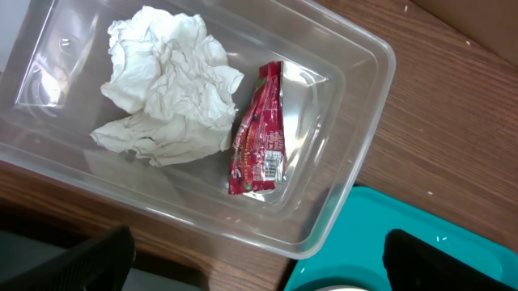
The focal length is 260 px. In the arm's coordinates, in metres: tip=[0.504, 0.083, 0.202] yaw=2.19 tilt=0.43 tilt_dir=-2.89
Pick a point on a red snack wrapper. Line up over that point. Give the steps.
Red snack wrapper: pixel (257, 161)
Going straight down, the gripper lands at: (231, 171)
Gap right in the picture: about 0.027 m
Gap up in the picture: about 0.009 m
Picture right, in the arm's axes = (cos(yaw), sin(yaw)) = (cos(2.19), sin(2.19)) = (-0.580, 0.814)
Picture up, in the arm's axes = (-sin(yaw), cos(yaw)) = (-0.814, -0.580)
Move = gap right * picture right + gap up * picture up = 0.027 * (-0.580, 0.814) + 0.009 * (-0.814, -0.580) = (-0.023, 0.017) m
New position = tip + move = (0.504, 0.083) + (-0.023, 0.017) = (0.481, 0.100) m
Length of the move = sqrt((-0.023)^2 + 0.017^2) = 0.029 m
Lined up before the move (within 0.02 m)? 0.029 >= 0.02, so no
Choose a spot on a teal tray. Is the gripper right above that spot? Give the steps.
Teal tray: pixel (346, 263)
Going straight down, the gripper lands at: (231, 171)
Gap right in the picture: about 0.144 m
Gap up in the picture: about -0.124 m
Picture right, in the arm's axes = (cos(yaw), sin(yaw)) = (cos(2.19), sin(2.19)) = (-0.580, 0.814)
Picture up, in the arm's axes = (-sin(yaw), cos(yaw)) = (-0.814, -0.580)
Move = gap right * picture right + gap up * picture up = 0.144 * (-0.580, 0.814) + (-0.124) * (-0.814, -0.580) = (0.017, 0.189) m
New position = tip + move = (0.504, 0.083) + (0.017, 0.189) = (0.521, 0.272) m
Length of the move = sqrt(0.017^2 + 0.189^2) = 0.190 m
Lined up (within 0.02 m)? 0.190 >= 0.02, so no
